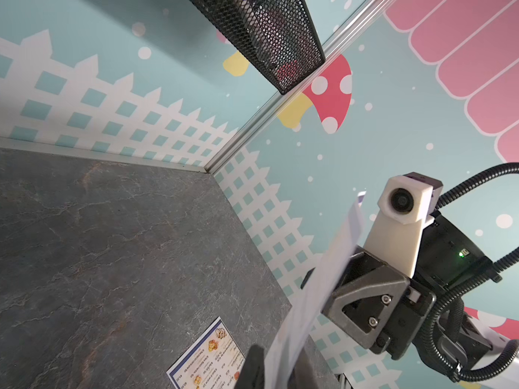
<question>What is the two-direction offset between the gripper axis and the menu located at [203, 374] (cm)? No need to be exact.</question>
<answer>left by 11 centimeters; down by 30 centimeters</answer>
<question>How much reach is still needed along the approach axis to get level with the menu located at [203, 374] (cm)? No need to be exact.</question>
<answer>~18 centimeters</answer>
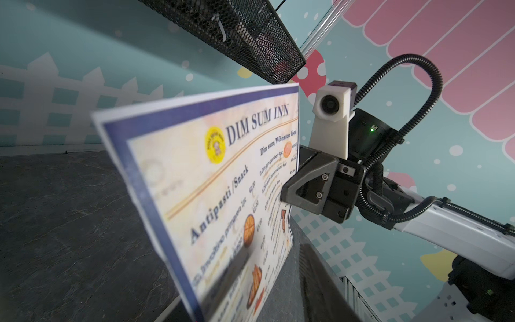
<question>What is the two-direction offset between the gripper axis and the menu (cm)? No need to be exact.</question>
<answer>left by 2 centimeters; up by 6 centimeters</answer>
